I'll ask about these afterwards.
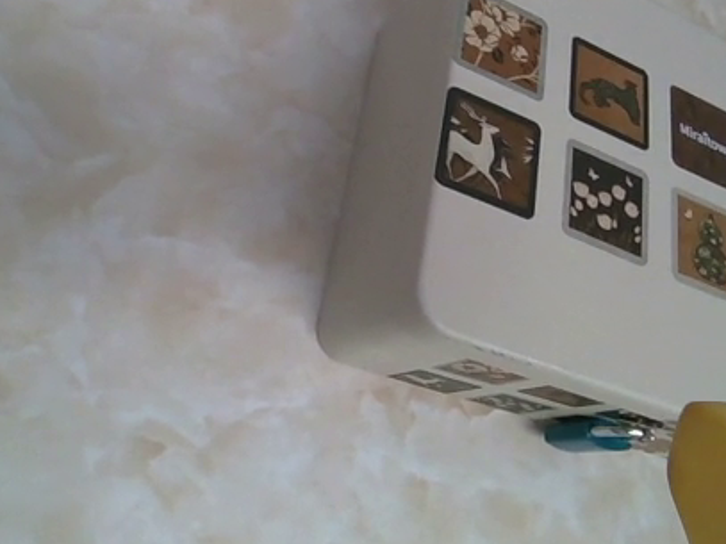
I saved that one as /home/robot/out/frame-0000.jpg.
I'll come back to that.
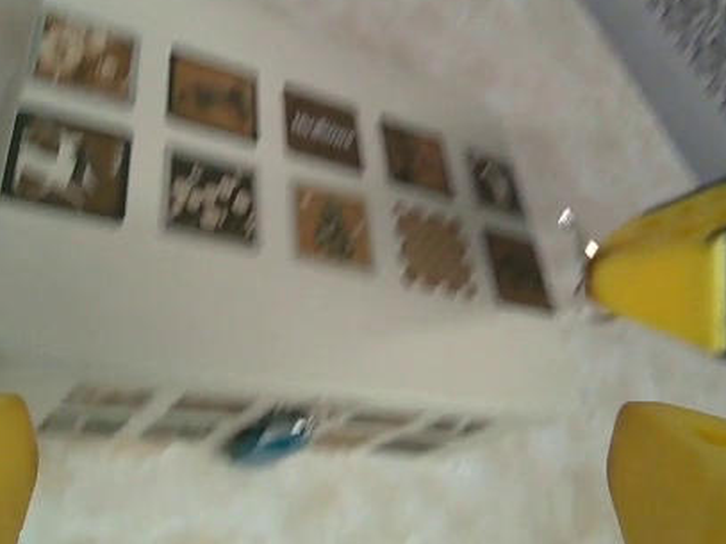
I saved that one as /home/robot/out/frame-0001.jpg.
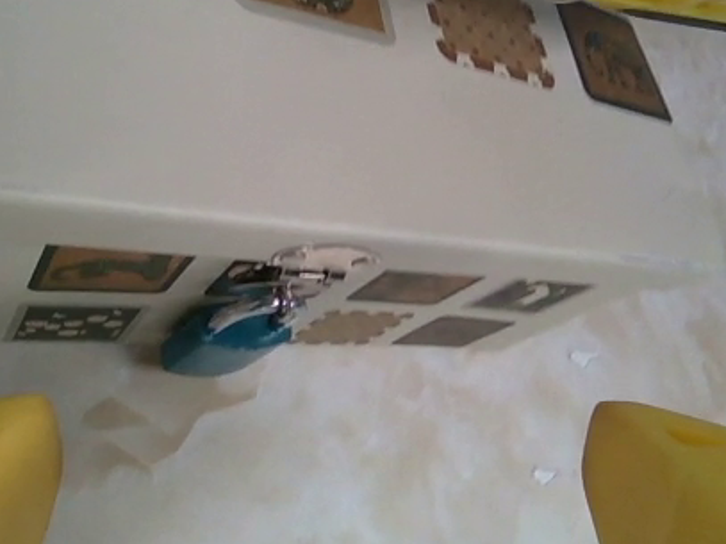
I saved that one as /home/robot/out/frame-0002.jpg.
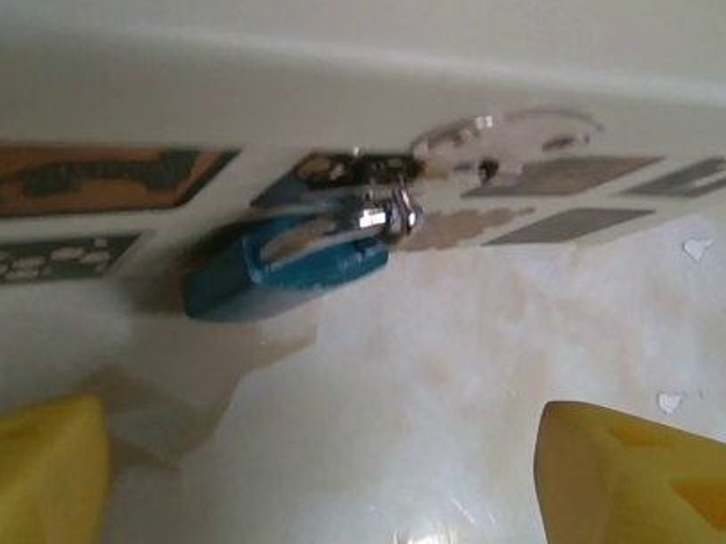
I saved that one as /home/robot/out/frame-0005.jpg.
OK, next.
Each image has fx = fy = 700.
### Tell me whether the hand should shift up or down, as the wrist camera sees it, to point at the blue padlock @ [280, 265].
up

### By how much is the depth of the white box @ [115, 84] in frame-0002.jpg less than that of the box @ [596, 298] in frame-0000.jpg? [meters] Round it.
0.12

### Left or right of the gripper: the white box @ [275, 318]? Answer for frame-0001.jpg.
left

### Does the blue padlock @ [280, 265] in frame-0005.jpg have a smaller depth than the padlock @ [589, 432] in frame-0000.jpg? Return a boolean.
true

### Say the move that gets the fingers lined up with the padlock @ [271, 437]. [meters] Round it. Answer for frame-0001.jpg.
left by 0.02 and down by 0.13

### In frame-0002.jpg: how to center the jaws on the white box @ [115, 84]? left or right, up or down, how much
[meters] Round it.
left by 0.04 and up by 0.03

